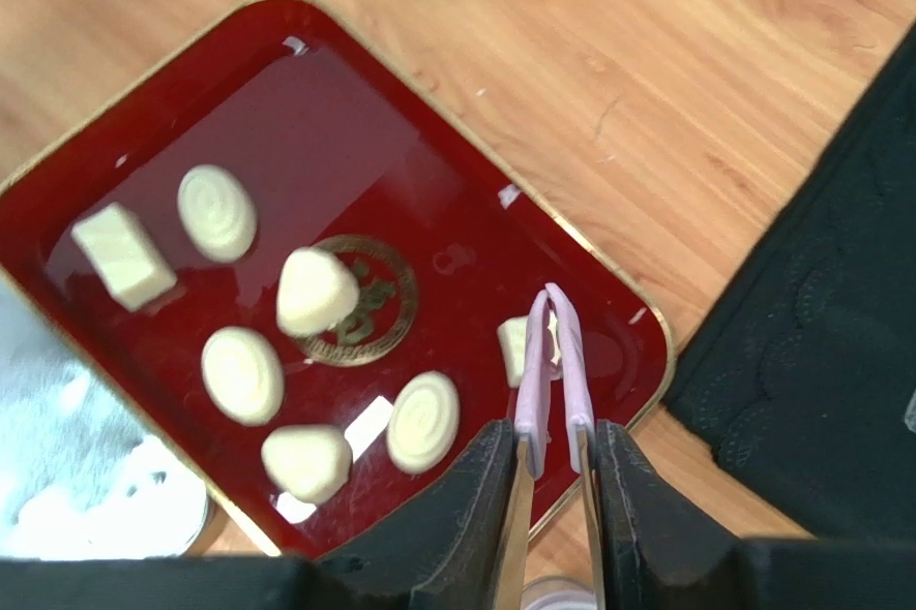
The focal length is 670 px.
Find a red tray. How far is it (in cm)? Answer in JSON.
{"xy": [271, 102], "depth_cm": 28.9}
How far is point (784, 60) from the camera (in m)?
0.319
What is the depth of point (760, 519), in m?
0.274
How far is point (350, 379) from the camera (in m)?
0.268
